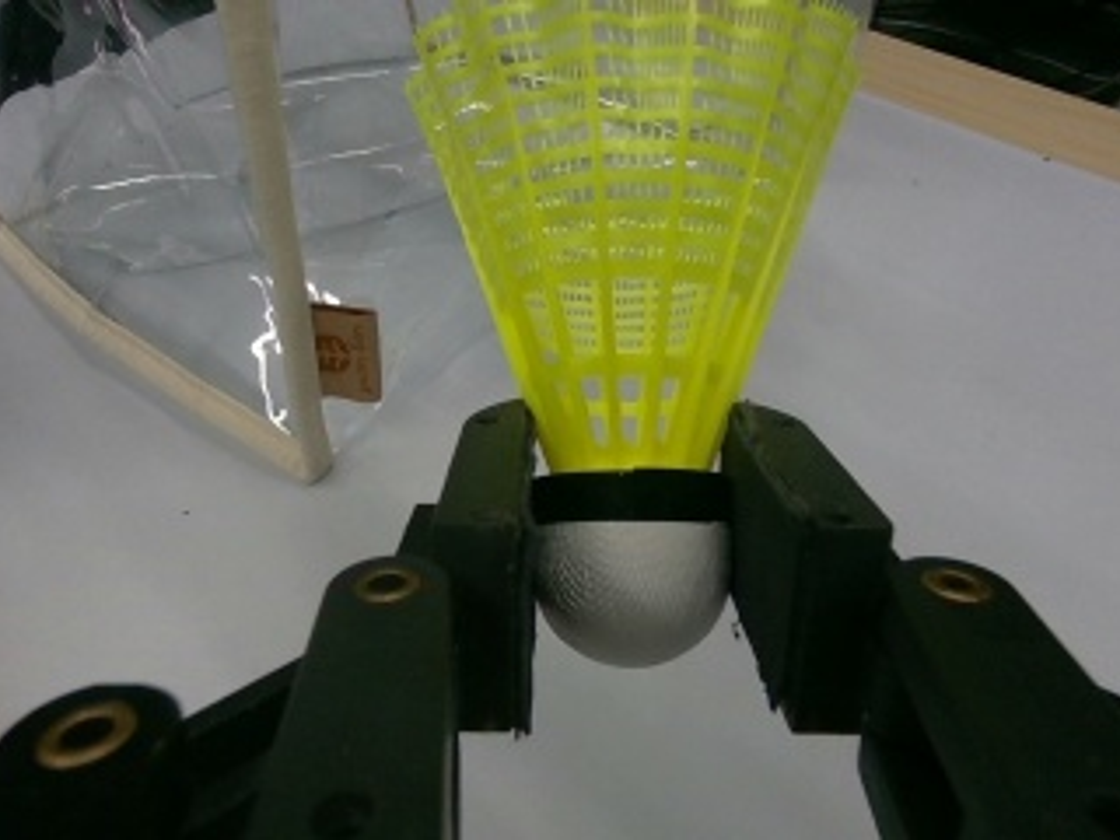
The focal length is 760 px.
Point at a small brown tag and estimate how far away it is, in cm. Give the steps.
Location: (348, 337)
Edges: (316, 353), (379, 353)
Span in the image = 379 - 316 = 63 px
Real span ≈ 1.8 cm
Depth = focal length * real span / span in the image = 760 * 1.8 / 63 = 21.7 cm
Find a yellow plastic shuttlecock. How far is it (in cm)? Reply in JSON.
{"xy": [589, 215], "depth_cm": 7.5}
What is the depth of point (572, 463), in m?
0.085
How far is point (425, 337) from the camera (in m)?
0.264
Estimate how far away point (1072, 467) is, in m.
0.223
